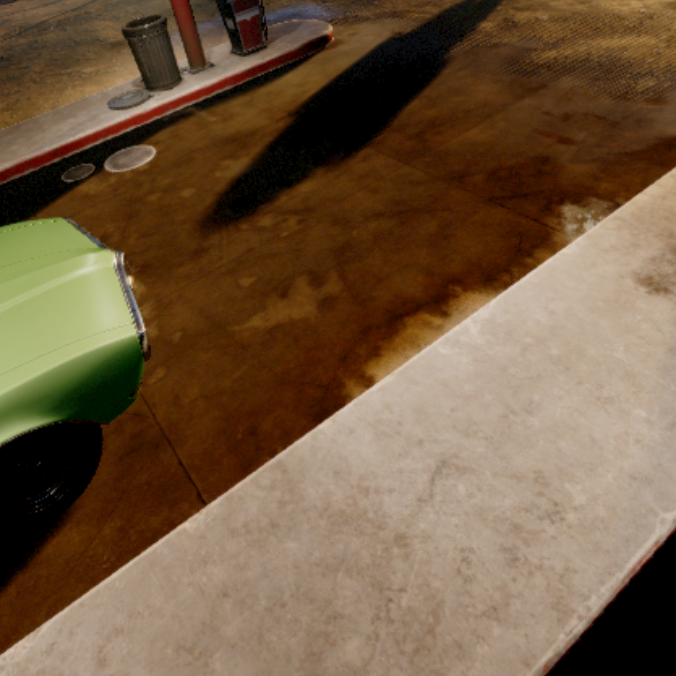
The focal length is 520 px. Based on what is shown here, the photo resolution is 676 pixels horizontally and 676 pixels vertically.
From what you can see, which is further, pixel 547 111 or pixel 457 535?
pixel 547 111

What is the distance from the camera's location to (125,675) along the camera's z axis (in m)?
2.35

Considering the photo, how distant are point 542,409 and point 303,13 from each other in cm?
968

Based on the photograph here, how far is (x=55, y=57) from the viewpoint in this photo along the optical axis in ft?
31.4

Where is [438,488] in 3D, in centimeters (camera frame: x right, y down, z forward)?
(49, 74, 277)

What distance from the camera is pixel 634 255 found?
3.73 metres

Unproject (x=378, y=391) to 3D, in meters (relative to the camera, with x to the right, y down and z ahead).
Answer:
(0.23, 0.30, 3.20)

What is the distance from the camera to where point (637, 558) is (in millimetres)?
2473

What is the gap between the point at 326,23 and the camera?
842cm

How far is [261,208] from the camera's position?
5.10 m

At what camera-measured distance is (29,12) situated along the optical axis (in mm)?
12162

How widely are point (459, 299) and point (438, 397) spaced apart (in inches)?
42.2

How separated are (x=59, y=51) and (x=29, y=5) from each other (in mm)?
5242

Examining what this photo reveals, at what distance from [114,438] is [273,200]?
9.34 ft

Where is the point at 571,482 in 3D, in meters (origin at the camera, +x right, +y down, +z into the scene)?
(1.12, 0.68, 2.72)

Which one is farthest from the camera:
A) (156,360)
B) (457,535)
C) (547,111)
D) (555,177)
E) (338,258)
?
(547,111)

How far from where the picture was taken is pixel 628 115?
5.41 m

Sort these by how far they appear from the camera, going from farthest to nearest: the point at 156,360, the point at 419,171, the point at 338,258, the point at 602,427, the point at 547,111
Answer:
the point at 547,111 → the point at 419,171 → the point at 338,258 → the point at 156,360 → the point at 602,427

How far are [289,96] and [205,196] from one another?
8.41 ft

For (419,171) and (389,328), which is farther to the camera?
(419,171)

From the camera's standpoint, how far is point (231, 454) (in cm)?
325

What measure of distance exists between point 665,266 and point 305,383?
2.53m

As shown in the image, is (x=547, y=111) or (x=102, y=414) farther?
(x=547, y=111)
